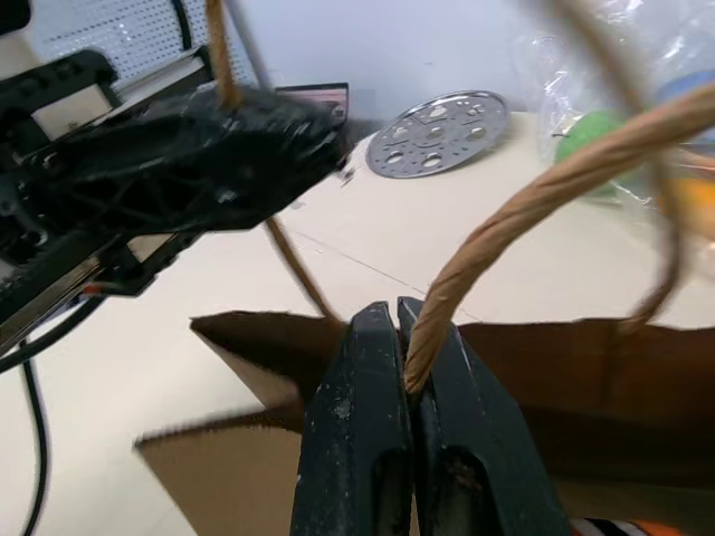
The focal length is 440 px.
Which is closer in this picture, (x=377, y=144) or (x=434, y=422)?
(x=434, y=422)

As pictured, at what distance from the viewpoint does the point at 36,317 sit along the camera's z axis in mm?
104

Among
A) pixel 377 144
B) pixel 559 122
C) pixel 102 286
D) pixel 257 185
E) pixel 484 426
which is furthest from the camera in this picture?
pixel 377 144

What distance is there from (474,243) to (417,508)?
39 mm

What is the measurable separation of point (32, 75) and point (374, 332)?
100 mm

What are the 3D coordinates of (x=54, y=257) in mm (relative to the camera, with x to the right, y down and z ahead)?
(-71, -2, 105)

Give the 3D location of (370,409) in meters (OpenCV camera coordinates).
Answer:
(0.003, 0.020, 0.061)

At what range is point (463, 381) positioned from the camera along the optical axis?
66mm

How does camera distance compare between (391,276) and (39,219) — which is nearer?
(39,219)

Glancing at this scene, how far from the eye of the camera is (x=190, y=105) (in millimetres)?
90

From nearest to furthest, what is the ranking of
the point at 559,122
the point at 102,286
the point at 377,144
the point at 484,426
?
the point at 484,426, the point at 102,286, the point at 559,122, the point at 377,144

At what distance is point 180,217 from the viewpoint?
0.300ft

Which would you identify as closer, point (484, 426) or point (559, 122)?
point (484, 426)

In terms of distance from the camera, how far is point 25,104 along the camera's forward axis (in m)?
0.101

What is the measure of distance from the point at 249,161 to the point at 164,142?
0.021 meters

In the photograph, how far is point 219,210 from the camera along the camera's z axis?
0.086 m

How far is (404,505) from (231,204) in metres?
0.059

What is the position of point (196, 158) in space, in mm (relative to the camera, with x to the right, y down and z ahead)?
(-28, -20, 81)

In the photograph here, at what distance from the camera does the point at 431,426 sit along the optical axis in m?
0.061

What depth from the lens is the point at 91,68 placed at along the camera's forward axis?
0.362 ft

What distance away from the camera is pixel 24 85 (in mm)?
101
